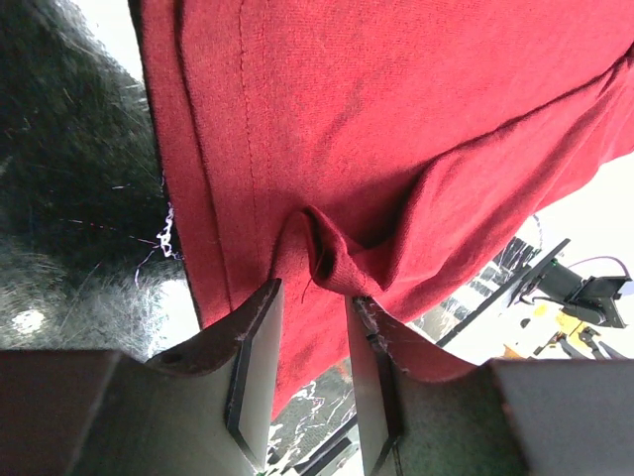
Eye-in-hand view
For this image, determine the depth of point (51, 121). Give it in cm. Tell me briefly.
The range from the camera to point (51, 121) is 7.6 cm.
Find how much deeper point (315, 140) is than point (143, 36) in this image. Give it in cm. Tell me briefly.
Compared with point (143, 36), point (315, 140) is farther from the lens by 4.9 cm.
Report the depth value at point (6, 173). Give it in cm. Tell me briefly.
Point (6, 173) lies at roughly 7.6 cm from the camera.
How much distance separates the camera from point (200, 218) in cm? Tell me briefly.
The z-distance from the camera to point (200, 218) is 11.5 cm.
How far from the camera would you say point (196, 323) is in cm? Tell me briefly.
Looking through the camera, point (196, 323) is about 14.4 cm away.
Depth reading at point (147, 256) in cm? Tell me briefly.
From the viewpoint of this photo, point (147, 256) is 11.1 cm away.
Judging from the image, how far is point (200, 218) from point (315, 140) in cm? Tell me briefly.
The distance from point (200, 218) to point (315, 140) is 4.5 cm.
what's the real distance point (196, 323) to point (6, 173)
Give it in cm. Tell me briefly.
The straight-line distance between point (196, 323) and point (6, 173) is 8.3 cm.
